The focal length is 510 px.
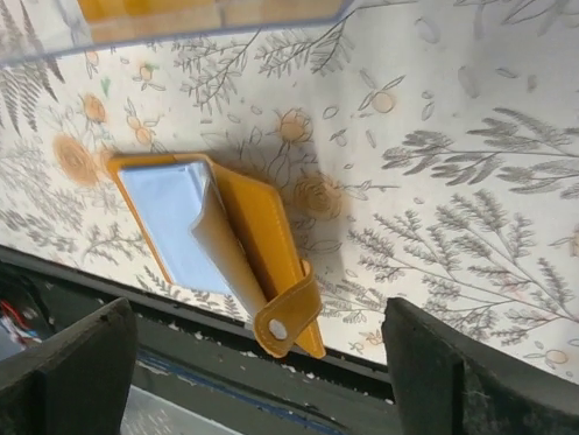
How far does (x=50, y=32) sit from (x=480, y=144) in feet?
0.794

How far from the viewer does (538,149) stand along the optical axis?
19.7 cm

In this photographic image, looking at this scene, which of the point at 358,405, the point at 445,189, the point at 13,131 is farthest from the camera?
the point at 13,131

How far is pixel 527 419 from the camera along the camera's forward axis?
0.070 meters

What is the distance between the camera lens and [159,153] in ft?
0.986

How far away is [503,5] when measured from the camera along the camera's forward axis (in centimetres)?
17.7

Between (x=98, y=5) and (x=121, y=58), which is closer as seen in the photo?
(x=98, y=5)

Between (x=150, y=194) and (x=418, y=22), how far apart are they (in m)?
0.186

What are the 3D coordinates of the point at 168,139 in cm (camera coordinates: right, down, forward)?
(-7.1, -4.5, 29.1)

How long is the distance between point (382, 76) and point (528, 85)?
5.4cm

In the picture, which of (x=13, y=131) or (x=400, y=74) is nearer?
(x=400, y=74)

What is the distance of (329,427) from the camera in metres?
0.378

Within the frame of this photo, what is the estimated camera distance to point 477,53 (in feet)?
0.621

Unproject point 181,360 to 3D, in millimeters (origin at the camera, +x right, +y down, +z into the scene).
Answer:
(-97, 128, 438)

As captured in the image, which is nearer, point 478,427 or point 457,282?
point 478,427

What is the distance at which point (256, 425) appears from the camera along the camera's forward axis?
42.6 centimetres

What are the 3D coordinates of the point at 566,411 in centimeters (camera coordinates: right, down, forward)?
(3.7, 2.6, 6.7)

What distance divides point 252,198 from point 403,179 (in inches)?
2.72

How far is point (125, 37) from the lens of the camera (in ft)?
0.853

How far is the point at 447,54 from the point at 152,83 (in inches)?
6.11

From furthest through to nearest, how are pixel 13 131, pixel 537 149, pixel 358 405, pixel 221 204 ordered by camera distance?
pixel 13 131 > pixel 358 405 > pixel 221 204 > pixel 537 149

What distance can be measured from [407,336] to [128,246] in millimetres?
290

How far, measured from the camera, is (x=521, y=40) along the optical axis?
0.180 meters
